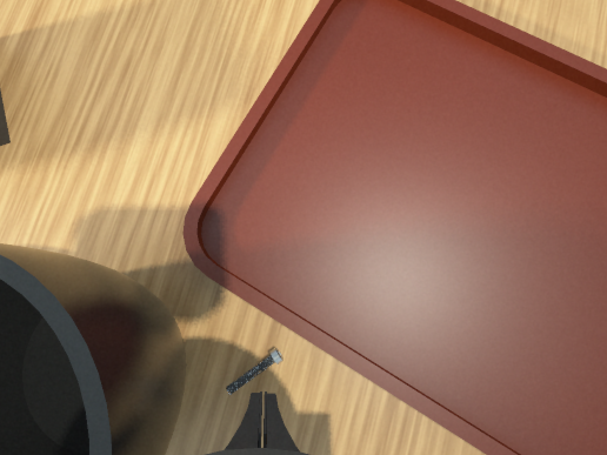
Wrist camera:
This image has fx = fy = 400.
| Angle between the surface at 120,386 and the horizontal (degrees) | 90 degrees |
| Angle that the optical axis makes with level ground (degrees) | 84 degrees |
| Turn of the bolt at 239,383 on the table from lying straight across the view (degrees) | 35 degrees |
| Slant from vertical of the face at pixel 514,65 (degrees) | 90 degrees |
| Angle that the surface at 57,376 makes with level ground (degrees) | 0 degrees |
